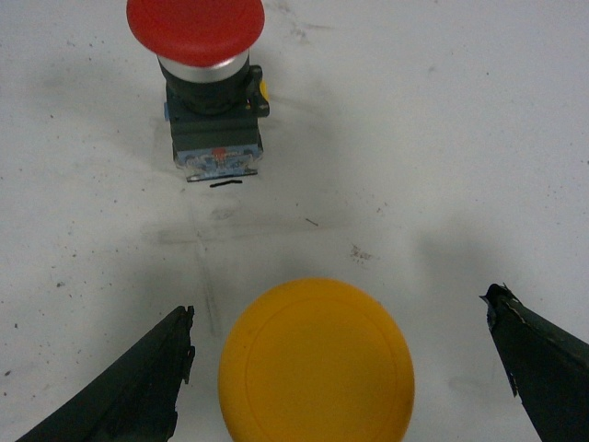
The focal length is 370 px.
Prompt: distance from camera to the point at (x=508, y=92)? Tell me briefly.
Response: Approximately 0.204 meters.

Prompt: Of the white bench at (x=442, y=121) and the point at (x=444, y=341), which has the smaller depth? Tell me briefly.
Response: The point at (x=444, y=341), I think.

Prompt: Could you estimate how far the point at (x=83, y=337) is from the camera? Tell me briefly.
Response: Close to 0.134 meters.

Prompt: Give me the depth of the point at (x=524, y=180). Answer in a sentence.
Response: I'd estimate 0.182 meters.

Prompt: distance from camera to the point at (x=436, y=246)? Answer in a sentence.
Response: I'd estimate 0.163 meters.

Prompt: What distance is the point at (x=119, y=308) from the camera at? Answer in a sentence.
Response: It's about 0.139 meters away.

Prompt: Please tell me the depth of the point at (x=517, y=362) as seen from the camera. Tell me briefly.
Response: 0.089 meters or so.

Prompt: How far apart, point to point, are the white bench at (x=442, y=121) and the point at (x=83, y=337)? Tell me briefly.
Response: About 0.191 meters.

